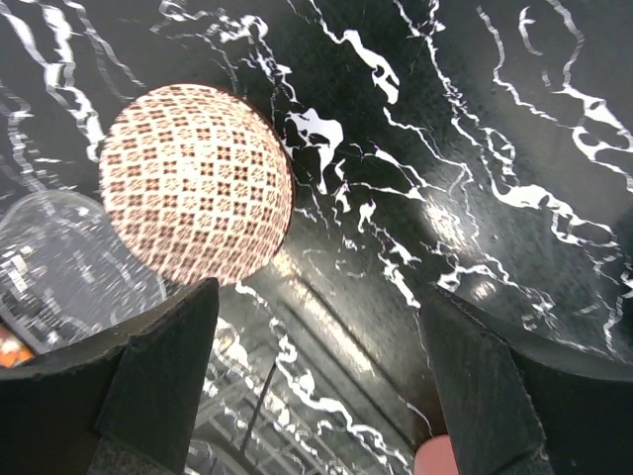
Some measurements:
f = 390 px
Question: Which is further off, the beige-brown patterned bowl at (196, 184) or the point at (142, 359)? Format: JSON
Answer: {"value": "beige-brown patterned bowl at (196, 184)"}

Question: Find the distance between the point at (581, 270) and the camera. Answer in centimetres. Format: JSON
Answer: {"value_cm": 26.0}

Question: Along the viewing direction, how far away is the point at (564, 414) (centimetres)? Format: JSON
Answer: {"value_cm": 6.1}

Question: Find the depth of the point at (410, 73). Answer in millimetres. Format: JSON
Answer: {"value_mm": 239}

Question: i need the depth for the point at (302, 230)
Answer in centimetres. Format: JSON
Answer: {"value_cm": 27.9}

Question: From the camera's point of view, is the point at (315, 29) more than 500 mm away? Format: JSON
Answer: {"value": false}

